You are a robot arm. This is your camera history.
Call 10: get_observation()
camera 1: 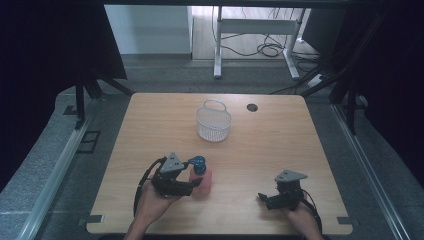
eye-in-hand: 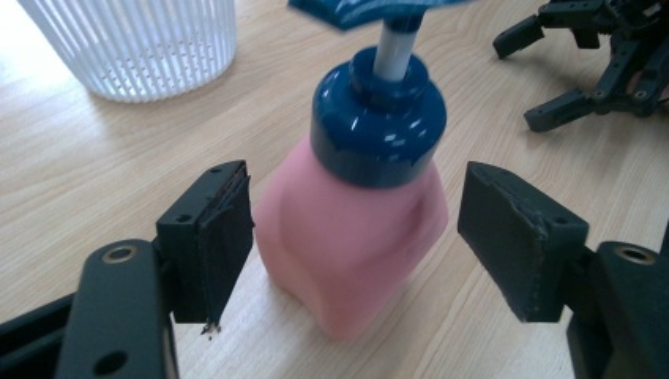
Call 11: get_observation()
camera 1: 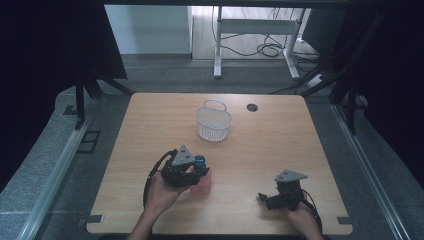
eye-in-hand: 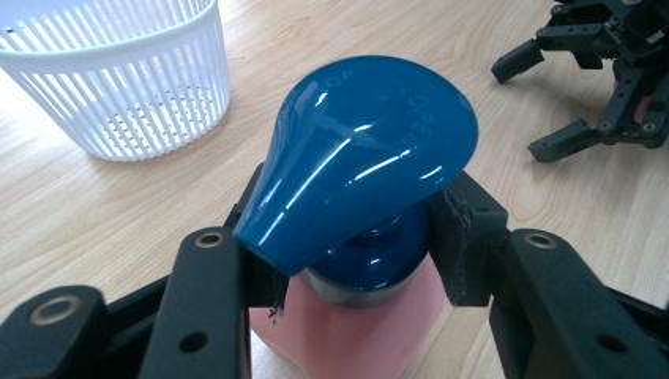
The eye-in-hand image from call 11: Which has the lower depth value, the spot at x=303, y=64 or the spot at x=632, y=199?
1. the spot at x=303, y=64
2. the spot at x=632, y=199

2

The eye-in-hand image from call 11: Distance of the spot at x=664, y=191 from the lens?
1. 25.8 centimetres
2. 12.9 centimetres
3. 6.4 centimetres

1

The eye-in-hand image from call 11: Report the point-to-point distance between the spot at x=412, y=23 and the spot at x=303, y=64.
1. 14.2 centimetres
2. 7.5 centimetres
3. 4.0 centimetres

1

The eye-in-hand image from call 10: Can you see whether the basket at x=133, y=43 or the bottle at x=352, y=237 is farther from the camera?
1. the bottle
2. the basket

2

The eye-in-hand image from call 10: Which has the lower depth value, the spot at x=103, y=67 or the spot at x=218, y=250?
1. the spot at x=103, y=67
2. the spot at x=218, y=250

2

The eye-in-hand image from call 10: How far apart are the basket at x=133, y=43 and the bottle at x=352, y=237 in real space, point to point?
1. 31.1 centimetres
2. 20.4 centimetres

2

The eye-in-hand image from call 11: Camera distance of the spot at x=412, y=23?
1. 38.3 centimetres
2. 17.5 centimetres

1

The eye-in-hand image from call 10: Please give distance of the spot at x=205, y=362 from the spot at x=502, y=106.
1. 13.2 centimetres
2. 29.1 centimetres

2

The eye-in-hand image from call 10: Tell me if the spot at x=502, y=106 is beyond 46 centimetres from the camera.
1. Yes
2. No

2

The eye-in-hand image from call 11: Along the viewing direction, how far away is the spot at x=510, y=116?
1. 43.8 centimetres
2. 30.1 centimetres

2

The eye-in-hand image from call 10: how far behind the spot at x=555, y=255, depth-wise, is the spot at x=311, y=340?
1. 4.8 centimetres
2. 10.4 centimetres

2

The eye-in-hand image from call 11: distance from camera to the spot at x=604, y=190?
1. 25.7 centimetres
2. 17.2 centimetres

1

